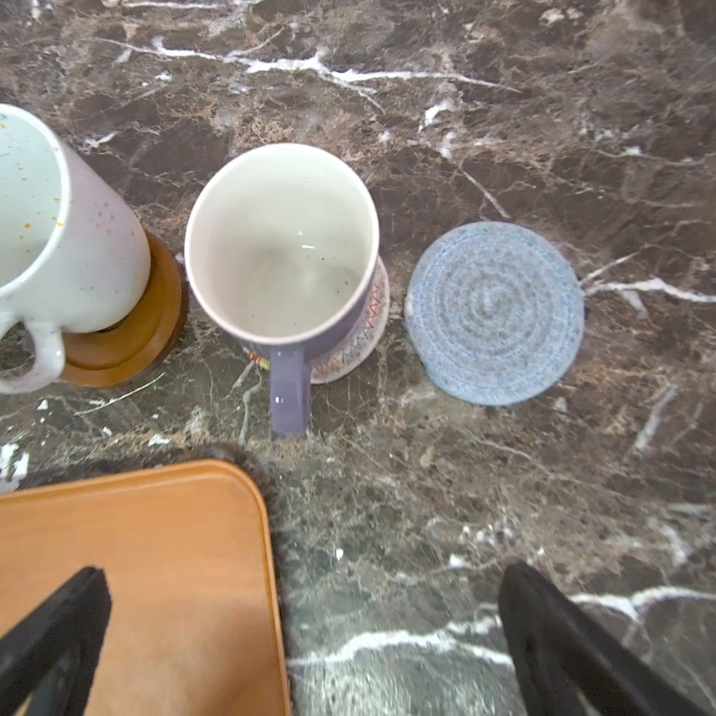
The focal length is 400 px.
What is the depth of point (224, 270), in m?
0.213
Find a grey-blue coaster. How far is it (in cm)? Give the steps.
Location: (495, 314)
Edge pixels: (452, 230), (539, 394)
Size in pixels = sqrt((539 - 452)**2 + (394 - 230)**2) = 186 px
True size ~ 10.7 cm
Depth = focal length * true size / size in pixels = 400 * 10.7 / 186 = 23.0 cm
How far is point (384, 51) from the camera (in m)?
0.296
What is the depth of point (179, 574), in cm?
24.2
